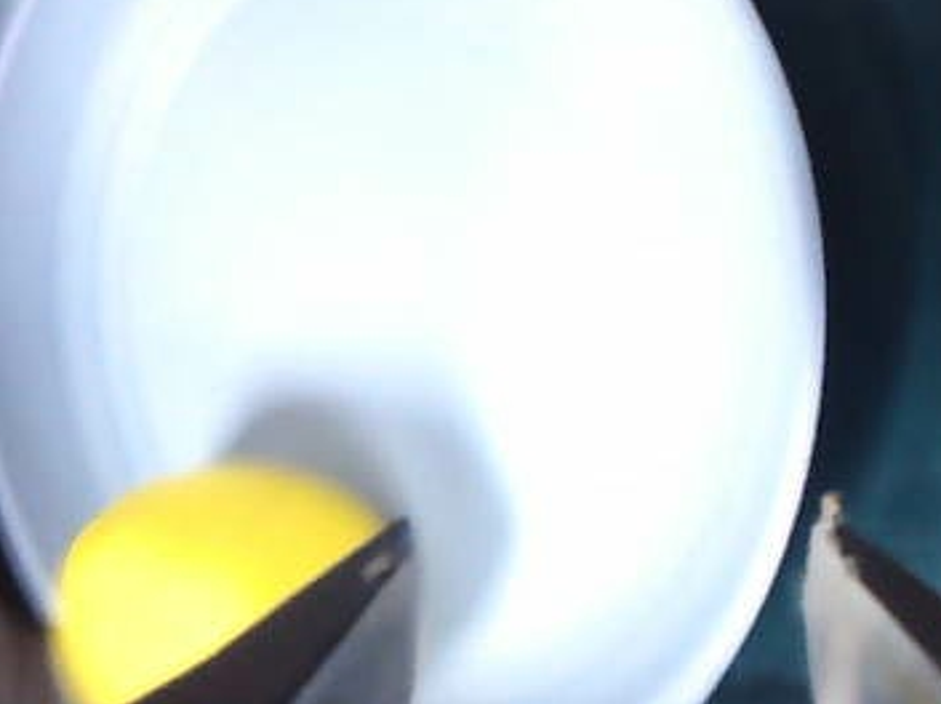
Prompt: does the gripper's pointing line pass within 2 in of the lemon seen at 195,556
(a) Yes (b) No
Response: b

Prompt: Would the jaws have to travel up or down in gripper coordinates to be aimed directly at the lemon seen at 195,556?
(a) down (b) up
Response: a

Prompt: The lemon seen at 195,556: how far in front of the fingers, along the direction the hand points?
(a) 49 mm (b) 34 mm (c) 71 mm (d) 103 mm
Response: c

